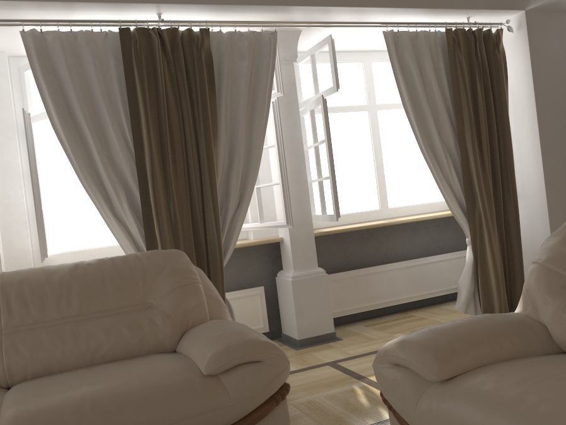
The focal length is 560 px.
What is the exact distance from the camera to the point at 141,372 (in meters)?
2.14

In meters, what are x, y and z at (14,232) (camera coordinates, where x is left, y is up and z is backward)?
(1.81, -0.13, -3.72)

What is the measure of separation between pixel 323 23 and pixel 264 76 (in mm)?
562

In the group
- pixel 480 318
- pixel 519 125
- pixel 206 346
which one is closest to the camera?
pixel 480 318

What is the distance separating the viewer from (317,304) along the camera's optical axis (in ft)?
13.5

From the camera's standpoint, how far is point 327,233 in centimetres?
436

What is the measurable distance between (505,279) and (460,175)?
881 mm

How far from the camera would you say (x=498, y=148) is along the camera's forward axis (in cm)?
437

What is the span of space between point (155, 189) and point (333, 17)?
1.78 metres

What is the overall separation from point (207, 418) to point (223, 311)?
791 millimetres

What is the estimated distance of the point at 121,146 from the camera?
10.8ft

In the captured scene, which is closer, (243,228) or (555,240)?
(555,240)

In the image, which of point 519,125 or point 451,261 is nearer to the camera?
point 519,125

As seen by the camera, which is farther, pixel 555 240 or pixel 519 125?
pixel 519 125

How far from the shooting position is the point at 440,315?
15.0 ft

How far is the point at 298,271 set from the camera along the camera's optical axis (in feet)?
13.5

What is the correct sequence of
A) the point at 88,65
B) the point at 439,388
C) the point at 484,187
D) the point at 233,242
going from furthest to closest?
the point at 484,187 → the point at 233,242 → the point at 88,65 → the point at 439,388

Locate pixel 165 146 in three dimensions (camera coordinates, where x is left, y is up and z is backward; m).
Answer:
(0.71, 0.40, -3.33)

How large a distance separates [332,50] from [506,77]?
143 cm

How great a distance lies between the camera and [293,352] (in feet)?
13.0

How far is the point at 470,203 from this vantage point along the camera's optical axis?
4227mm

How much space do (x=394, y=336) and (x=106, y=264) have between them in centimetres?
227

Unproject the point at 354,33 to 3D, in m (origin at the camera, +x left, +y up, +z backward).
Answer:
(-0.56, 1.39, -4.38)
